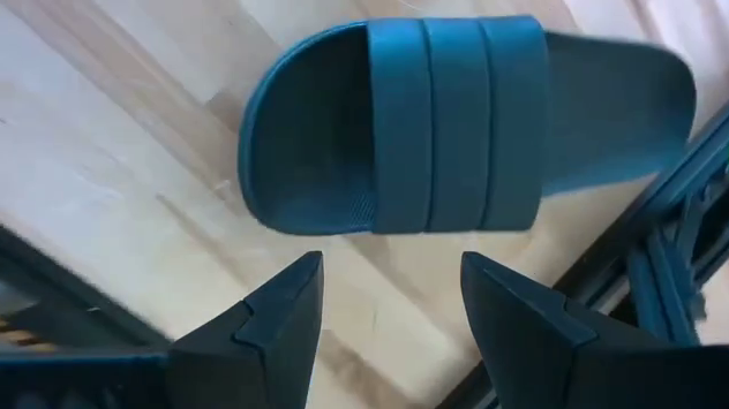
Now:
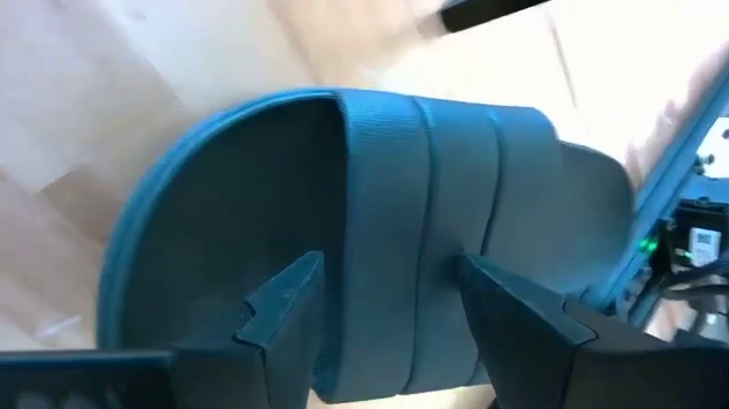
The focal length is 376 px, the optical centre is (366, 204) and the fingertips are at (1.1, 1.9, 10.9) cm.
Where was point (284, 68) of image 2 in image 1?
[342, 8]
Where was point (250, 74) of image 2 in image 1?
[316, 16]
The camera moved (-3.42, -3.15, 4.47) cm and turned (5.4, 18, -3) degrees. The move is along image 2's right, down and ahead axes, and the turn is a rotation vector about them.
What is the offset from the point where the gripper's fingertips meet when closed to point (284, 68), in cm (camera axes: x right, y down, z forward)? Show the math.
Match in image 1: (342, 8)
Lens distortion: small
Without the rotation = (342, 8) rotated by (-5.4, -18, 3) degrees = (231, 36)
Disparity in x = 231 − 284 = -53 px
Pixels from centre = 231 − 366 = -135 px
Depth = (focal length × move right − pixels from centre × move ahead) ÷ disparity = (376 × (-3.42) − (-135) × 4.47) ÷ (-53) = (-1285.92 − (-603.45)) ÷ (-53) = -682.47 ÷ (-53) = 12.9 cm
Right of the camera = (x − centre x) × depth ÷ focal length = (284 − 366) × 12.9 ÷ 376 = -2.8 cm
Down from the camera = (y − centre y) × depth ÷ focal length = (68 − 204) × 12.9 ÷ 376 = -4.7 cm
From the fingertips = (right, down, depth) − fingertips = (-2.8, -4.7, 12.9) − (1.1, 1.9, 10.9) = (-3.9, -6.6, 2.0) cm
Between the fingers? no
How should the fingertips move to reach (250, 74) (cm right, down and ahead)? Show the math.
Match in image 1: (316, 16)
Lens distortion: small
Without the rotation = (316, 16) rotated by (-5.4, -18, 3) degrees = (201, 38)
Disparity in x = 201 − 250 = -49 px
Pixels from centre = 201 − 366 = -165 px
Depth = (focal length × move right − pixels from centre × move ahead) ÷ disparity = (376 × (-3.42) − (-165) × 4.47) ÷ (-49) = (-1285.92 − (-737.55)) ÷ (-49) = -548.37 ÷ (-49) = 11.2 cm
Right of the camera = (x − centre x) × depth ÷ focal length = (250 − 366) × 11.2 ÷ 376 = -3.5 cm
Down from the camera = (y − centre y) × depth ÷ focal length = (74 − 204) × 11.2 ÷ 376 = -3.9 cm
From the fingertips = (right, down, depth) − fingertips = (-3.5, -3.9, 11.2) − (1.1, 1.9, 10.9) = (-4.6, -5.8, 0.3) cm
Between the fingers? no
